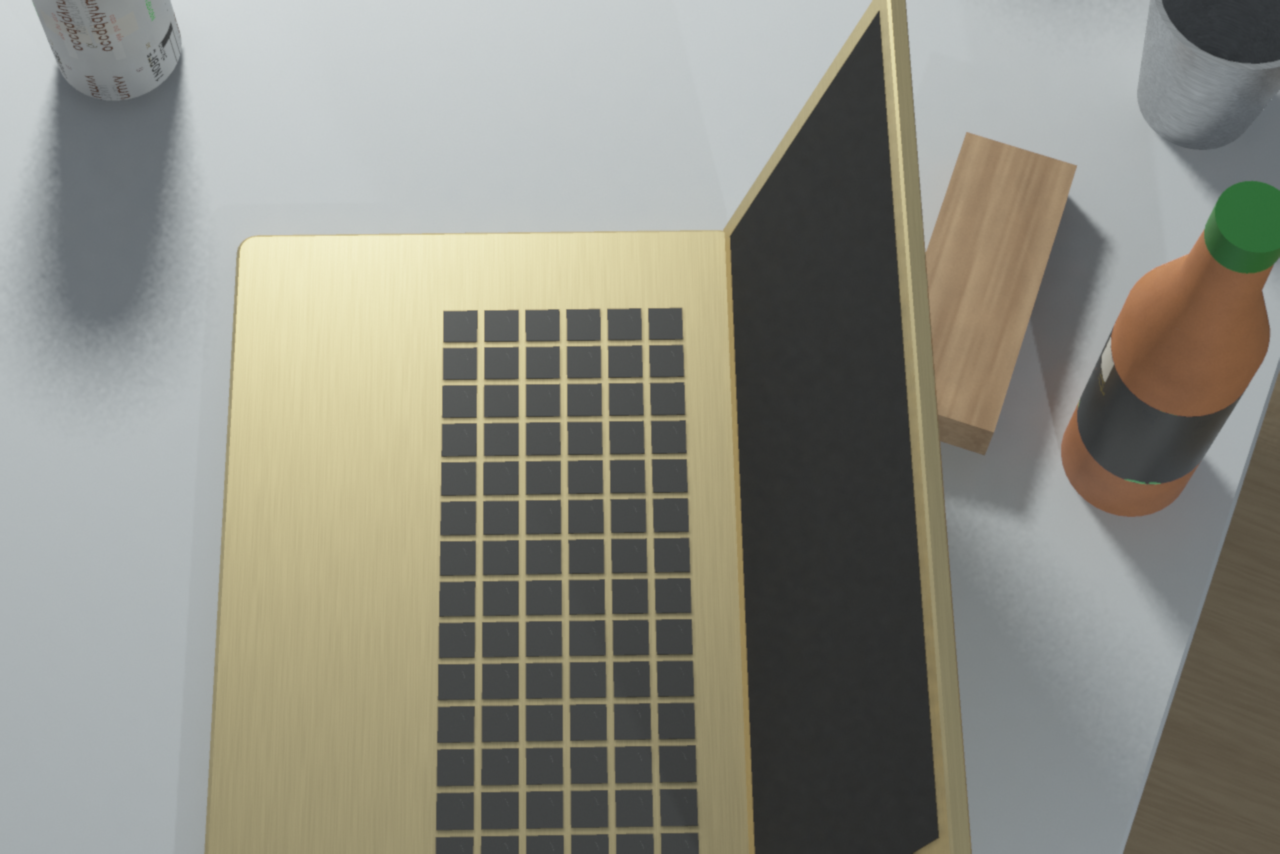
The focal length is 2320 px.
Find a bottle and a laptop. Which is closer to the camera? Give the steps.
Bottle: at (1177, 361), depth ≈ 91.9 cm
Laptop: at (599, 525), depth ≈ 103.6 cm
Compare the depths: 91.9 < 103.6
Closer: bottle
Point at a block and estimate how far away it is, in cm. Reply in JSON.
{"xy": [988, 277], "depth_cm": 107.1}
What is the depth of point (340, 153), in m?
1.123
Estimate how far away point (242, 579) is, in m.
1.025
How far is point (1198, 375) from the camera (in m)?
0.921
